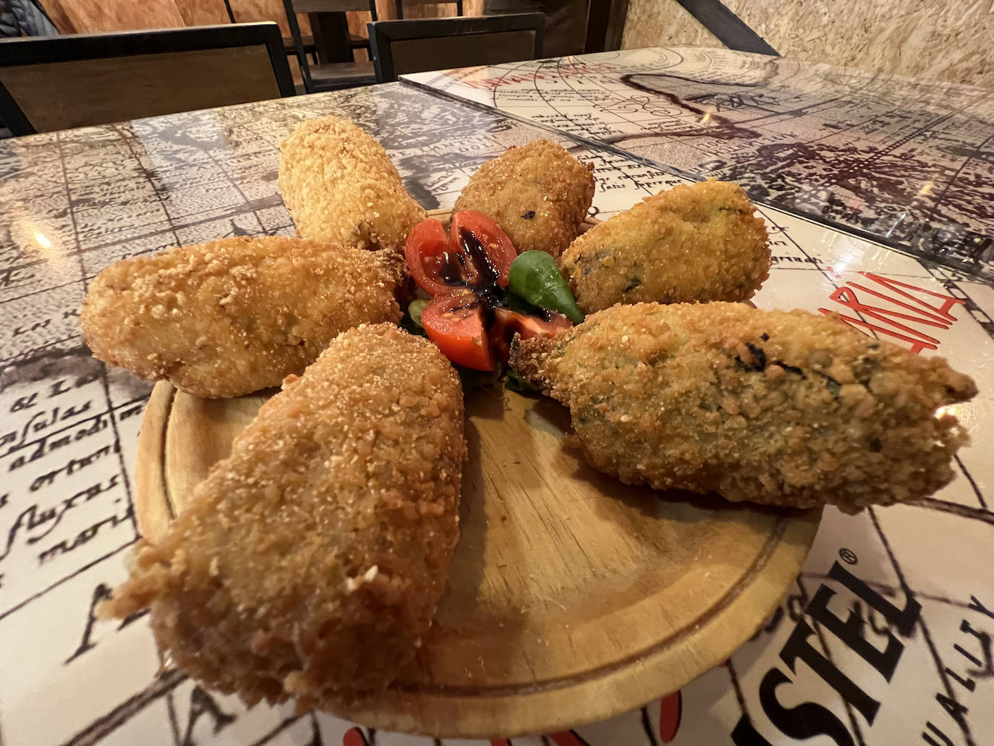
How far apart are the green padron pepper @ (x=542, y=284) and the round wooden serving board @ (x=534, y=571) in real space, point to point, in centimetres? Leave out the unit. 9.2
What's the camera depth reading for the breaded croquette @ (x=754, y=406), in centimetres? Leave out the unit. 14.5
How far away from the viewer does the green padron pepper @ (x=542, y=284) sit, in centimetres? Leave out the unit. 19.9
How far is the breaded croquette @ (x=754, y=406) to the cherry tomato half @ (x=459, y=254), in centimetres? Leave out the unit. 11.4
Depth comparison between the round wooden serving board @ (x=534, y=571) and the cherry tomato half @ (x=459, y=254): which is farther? cherry tomato half
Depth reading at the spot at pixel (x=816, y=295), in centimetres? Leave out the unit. 25.3
